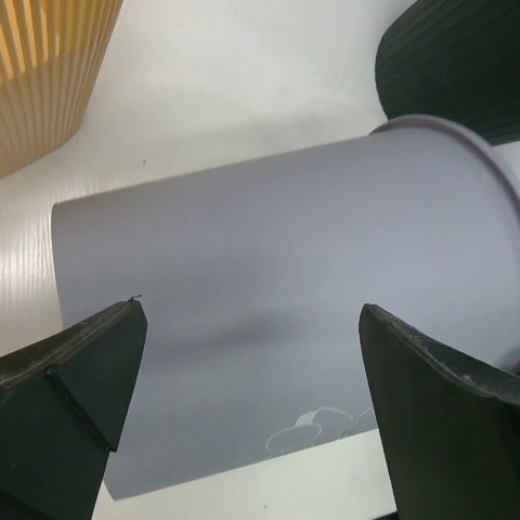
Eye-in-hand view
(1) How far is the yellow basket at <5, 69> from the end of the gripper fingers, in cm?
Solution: 13.8 cm
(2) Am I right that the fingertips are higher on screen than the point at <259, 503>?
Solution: yes
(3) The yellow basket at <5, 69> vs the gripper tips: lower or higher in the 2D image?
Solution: higher
